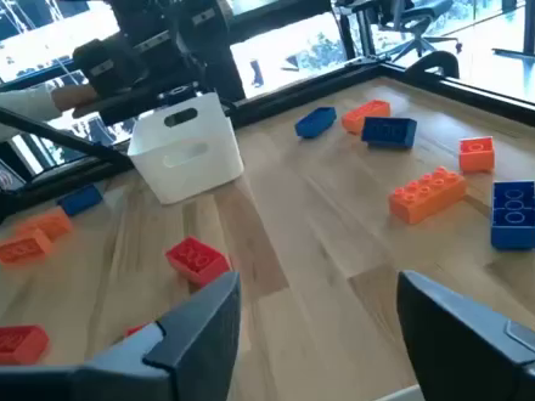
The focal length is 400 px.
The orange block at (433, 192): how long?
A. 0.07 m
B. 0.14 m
A
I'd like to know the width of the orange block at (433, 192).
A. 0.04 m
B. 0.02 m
A
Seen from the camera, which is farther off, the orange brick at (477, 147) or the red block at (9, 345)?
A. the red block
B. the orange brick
B
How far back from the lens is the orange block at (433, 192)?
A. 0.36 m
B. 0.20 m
A
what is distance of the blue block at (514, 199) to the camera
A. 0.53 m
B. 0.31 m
B
